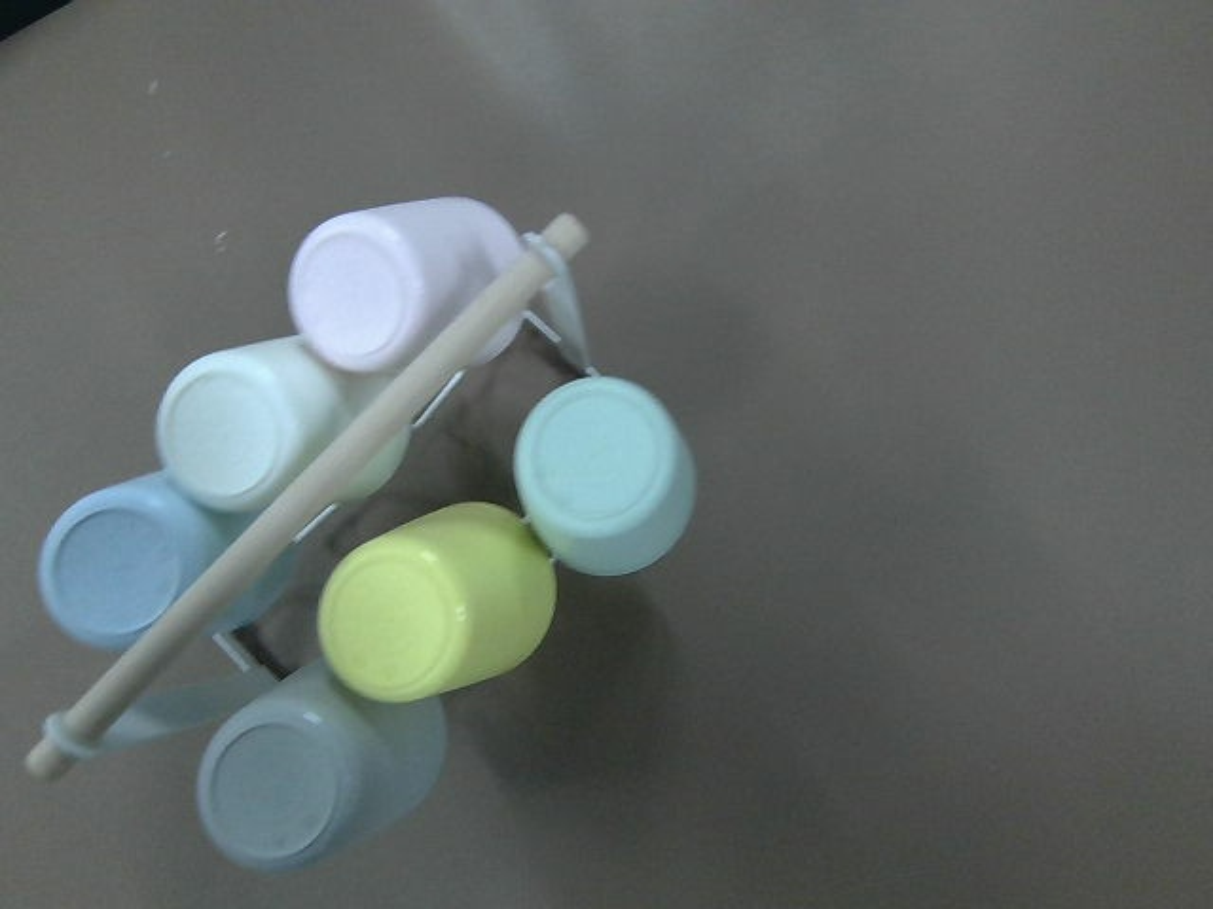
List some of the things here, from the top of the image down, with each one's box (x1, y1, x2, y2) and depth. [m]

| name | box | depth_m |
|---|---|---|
| white plastic cup | [288, 197, 523, 371] | 0.324 |
| cup rack | [25, 214, 694, 780] | 0.291 |
| white plastic cup | [155, 335, 407, 511] | 0.315 |
| light teal plastic cup | [514, 377, 696, 576] | 0.307 |
| blue plastic cup | [38, 472, 296, 650] | 0.310 |
| yellow-green plastic cup | [318, 504, 555, 703] | 0.302 |
| light teal plastic cup | [197, 661, 447, 871] | 0.297 |

